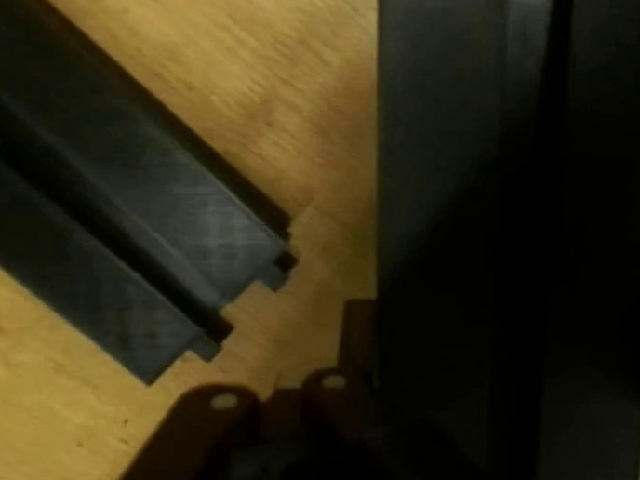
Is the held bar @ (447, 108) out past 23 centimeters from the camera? no
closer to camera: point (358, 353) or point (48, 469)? point (358, 353)
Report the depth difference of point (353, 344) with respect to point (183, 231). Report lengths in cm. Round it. -8
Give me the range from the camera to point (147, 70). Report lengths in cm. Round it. 24
